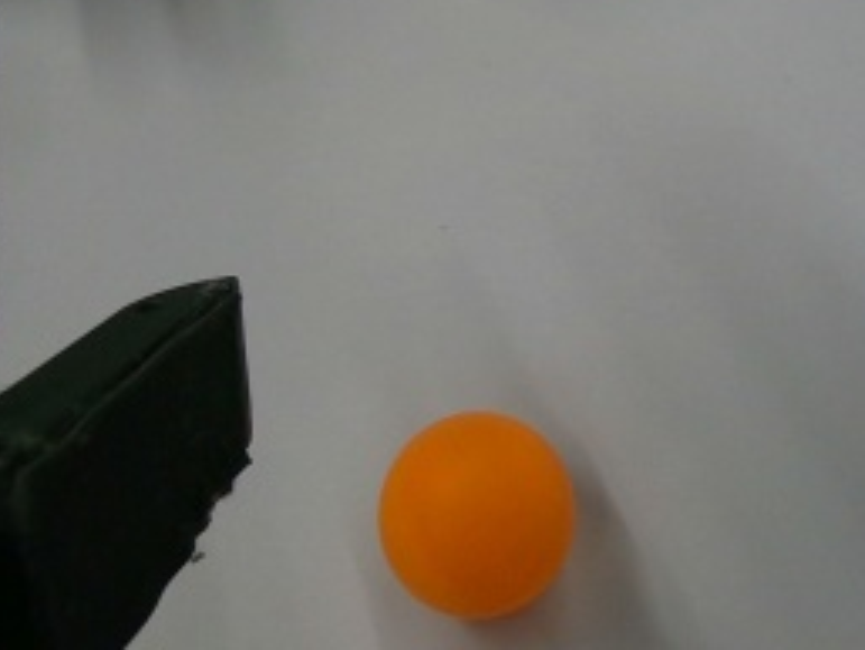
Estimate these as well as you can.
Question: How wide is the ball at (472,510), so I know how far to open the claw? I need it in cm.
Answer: I'd say 3.9cm.

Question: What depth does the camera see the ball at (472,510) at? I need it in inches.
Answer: 5.4in, roughly.

